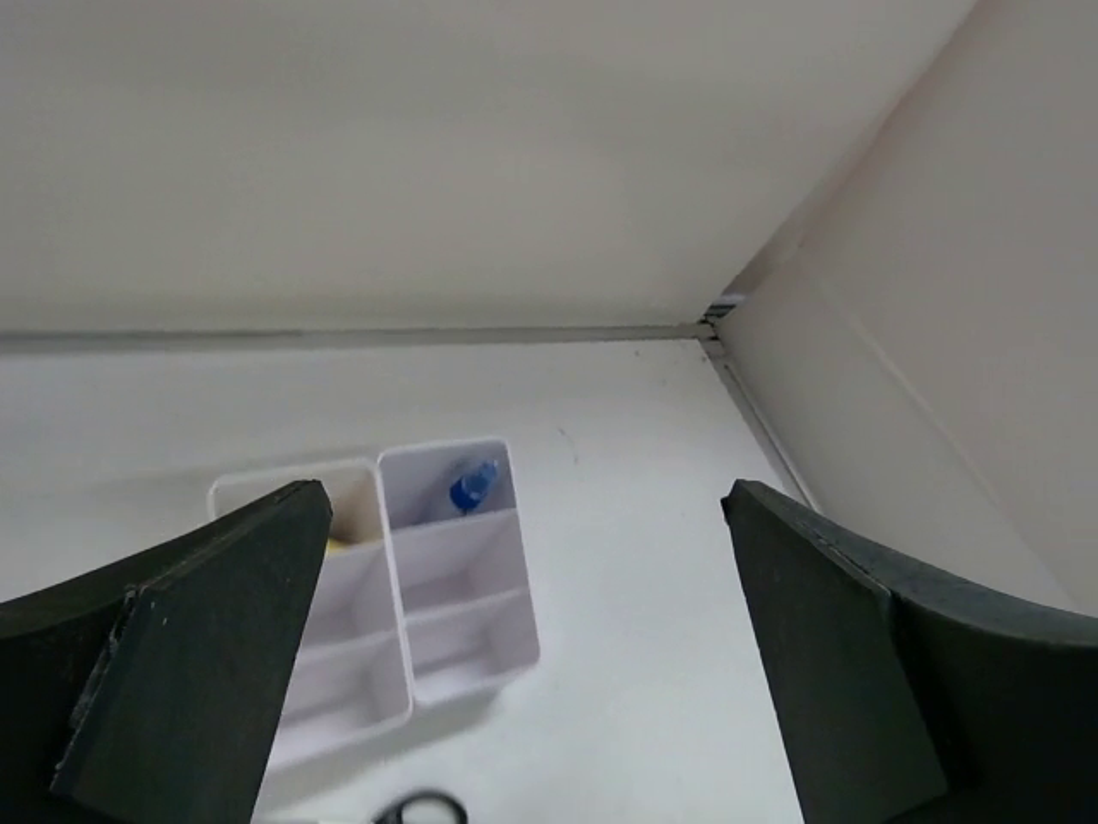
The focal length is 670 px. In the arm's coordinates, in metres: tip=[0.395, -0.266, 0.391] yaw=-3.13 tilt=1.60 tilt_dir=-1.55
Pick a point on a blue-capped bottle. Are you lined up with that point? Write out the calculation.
Blue-capped bottle: at (472, 484)
Going straight down, the gripper lands at: (302, 812)
Gap right in the picture ≈ 0.060 m
Gap up in the picture ≈ 0.194 m
Picture right, in the arm's axes = (cos(yaw), sin(yaw)) = (cos(-3.13), sin(-3.13)) = (-1.000, -0.012)
Picture up, in the arm's axes = (-sin(yaw), cos(yaw)) = (0.012, -1.000)
Move = gap right * picture right + gap up * picture up = 0.060 * (-1.000, -0.012) + 0.194 * (0.012, -1.000) = (-0.058, -0.195) m
New position = tip + move = (0.395, -0.266) + (-0.058, -0.195) = (0.337, -0.461) m
Length of the move = sqrt((-0.058)^2 + (-0.195)^2) = 0.203 m
Lined up (within 0.02 m)? 0.203 >= 0.02, so no
